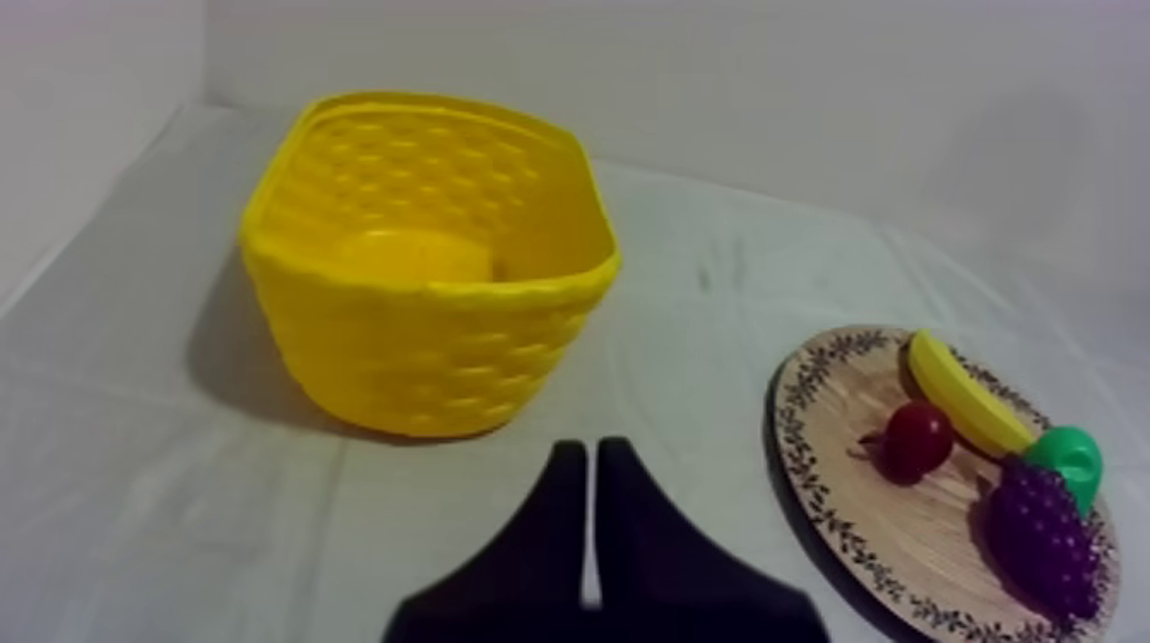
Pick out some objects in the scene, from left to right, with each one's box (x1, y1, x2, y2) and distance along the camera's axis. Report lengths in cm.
- yellow plastic basket: [240, 92, 619, 438], 47.1 cm
- round wooden plate: [772, 327, 1119, 643], 36.0 cm
- red cherry: [881, 400, 955, 482], 38.9 cm
- yellow banana: [907, 330, 1035, 457], 43.4 cm
- purple grape bunch: [987, 455, 1099, 621], 33.4 cm
- green toy pepper: [1023, 426, 1104, 516], 37.7 cm

